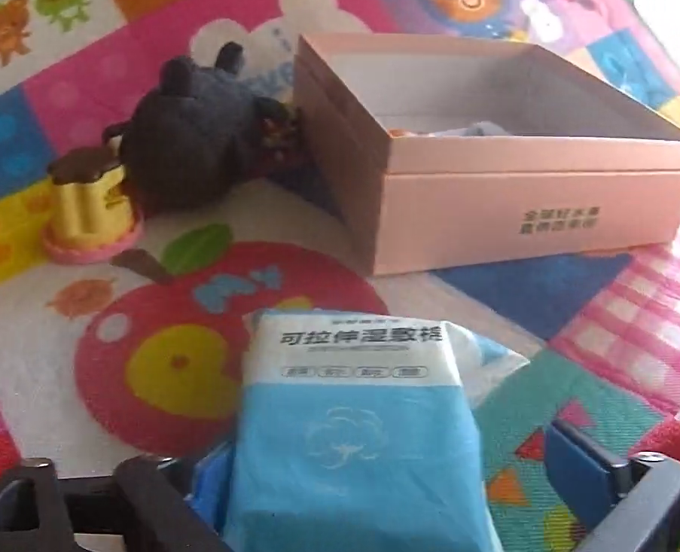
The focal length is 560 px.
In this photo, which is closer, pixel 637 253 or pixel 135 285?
pixel 135 285

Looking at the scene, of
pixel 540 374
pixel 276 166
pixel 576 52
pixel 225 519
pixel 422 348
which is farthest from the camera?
pixel 576 52

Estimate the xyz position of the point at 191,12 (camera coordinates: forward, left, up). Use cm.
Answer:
(40.2, 12.1, 20.8)

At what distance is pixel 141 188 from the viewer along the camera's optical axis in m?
0.281

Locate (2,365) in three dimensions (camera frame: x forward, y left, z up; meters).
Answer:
(0.201, 0.140, -0.035)

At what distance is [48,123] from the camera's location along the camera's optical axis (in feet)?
1.179

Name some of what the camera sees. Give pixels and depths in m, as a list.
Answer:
- dark plush toy [196, 141]: 0.270 m
- cartoon play mat [22, 365]: 0.202 m
- blue-and-white packet [358, 435]: 0.121 m
- open pink box [520, 192]: 0.244 m

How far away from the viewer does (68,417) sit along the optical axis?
18.2 centimetres

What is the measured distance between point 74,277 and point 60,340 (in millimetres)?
46

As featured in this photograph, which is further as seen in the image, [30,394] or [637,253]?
[637,253]

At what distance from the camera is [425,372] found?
0.135 meters

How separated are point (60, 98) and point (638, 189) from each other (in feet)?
1.271

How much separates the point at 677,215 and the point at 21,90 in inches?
17.86

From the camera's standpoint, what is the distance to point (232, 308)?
237 mm

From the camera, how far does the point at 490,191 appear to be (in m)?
0.240

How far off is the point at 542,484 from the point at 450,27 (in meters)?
0.412

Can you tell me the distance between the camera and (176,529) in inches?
2.98

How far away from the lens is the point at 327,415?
127 millimetres
